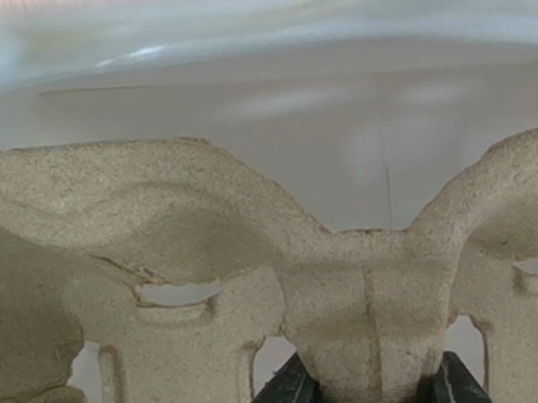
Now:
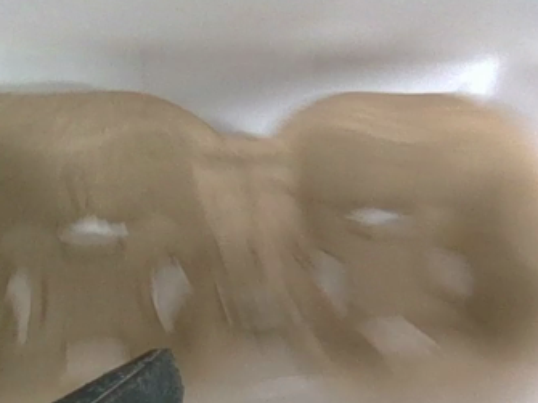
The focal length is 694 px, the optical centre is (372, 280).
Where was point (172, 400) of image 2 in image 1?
on the gripper
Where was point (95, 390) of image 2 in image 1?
on the gripper
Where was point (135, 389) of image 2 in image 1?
on the gripper
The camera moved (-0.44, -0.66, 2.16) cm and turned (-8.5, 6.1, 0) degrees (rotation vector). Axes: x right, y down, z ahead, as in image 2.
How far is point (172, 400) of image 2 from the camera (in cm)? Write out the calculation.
Same point in image 1: it moves with the camera, so can't triangulate
Estimated depth ≈ 14.4 cm
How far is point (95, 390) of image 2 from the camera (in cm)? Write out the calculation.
Same point in image 1: it moves with the camera, so can't triangulate
Estimated depth ≈ 11.4 cm
